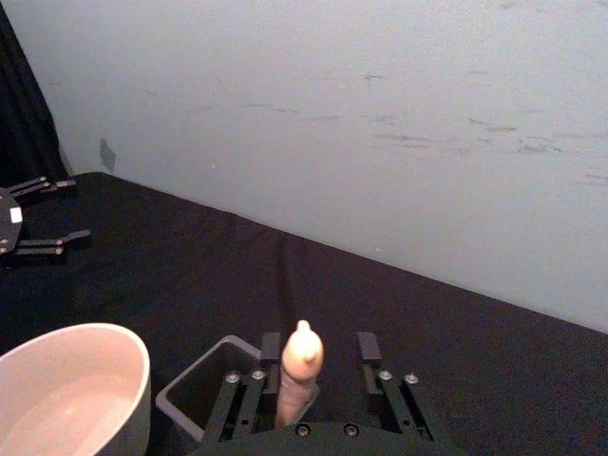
point <110, 258> depth value: 52 cm
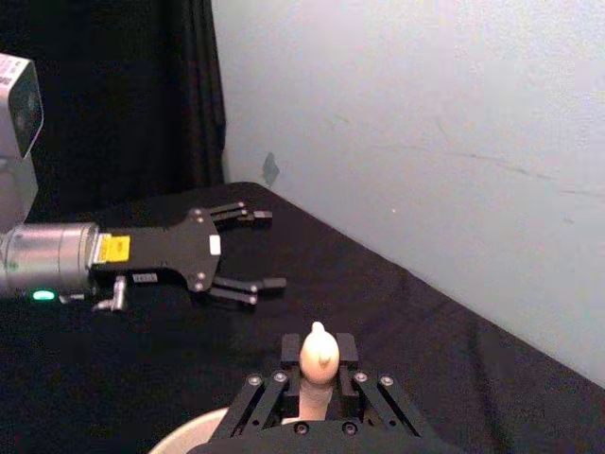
point <230, 333> depth value: 40 cm
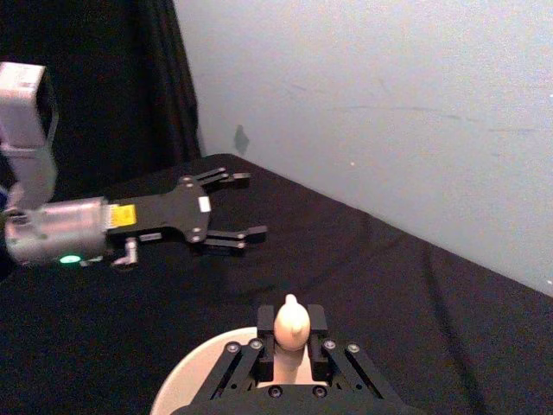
point <528, 349> depth value: 32 cm
